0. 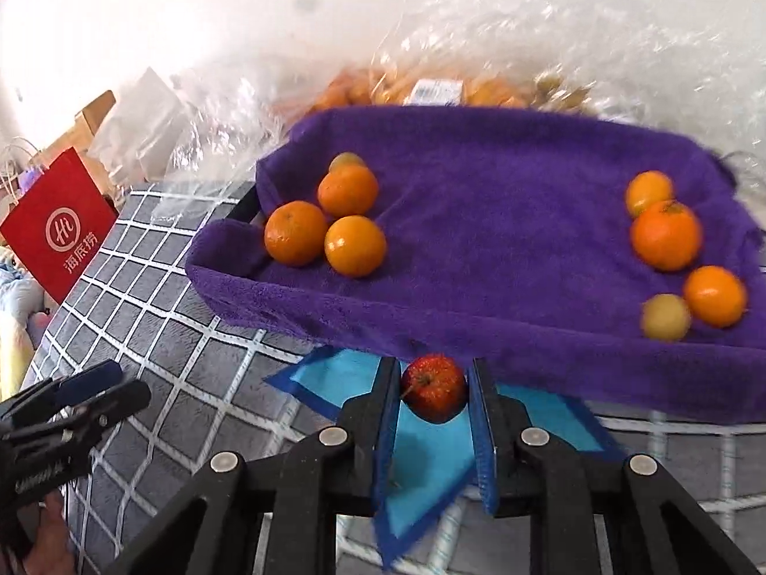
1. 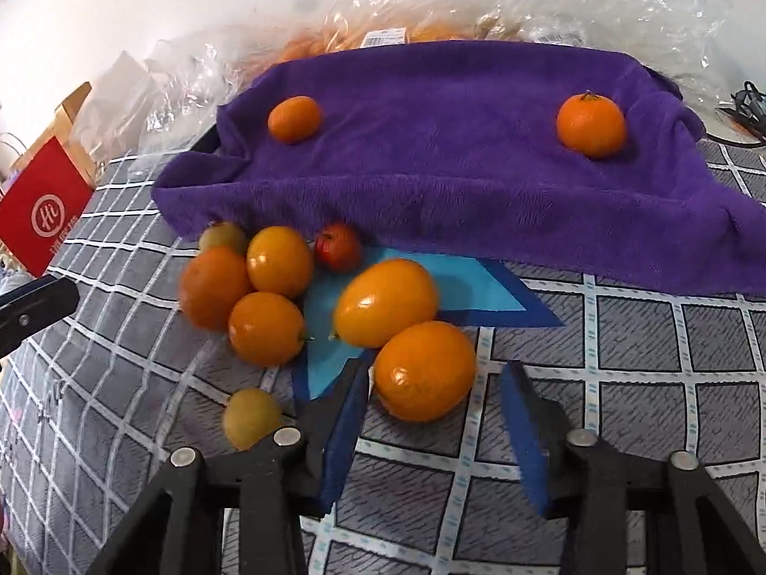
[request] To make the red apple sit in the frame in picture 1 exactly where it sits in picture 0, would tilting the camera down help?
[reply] no
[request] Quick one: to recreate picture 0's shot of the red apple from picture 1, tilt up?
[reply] yes
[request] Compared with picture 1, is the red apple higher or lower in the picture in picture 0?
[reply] lower
